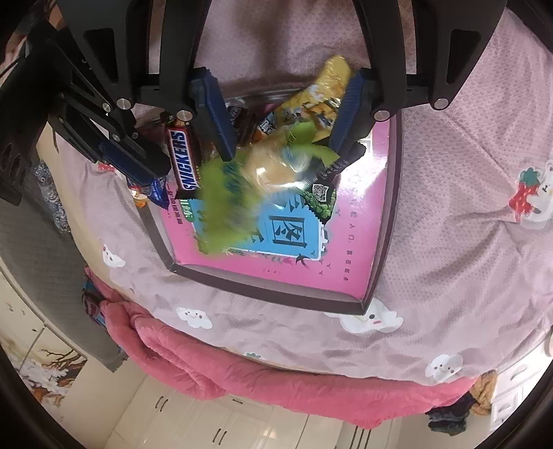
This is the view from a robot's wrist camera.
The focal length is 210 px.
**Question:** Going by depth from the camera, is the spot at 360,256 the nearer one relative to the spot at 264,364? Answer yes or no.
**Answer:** Yes

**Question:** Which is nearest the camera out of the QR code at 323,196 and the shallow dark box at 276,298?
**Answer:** The QR code

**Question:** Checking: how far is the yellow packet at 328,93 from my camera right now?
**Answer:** 10.7 centimetres

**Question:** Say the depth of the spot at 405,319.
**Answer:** 22.6 centimetres

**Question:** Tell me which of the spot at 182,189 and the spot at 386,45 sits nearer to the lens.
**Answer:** The spot at 386,45

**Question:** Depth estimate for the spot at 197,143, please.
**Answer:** 15.3 centimetres

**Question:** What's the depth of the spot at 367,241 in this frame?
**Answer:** 19.2 centimetres

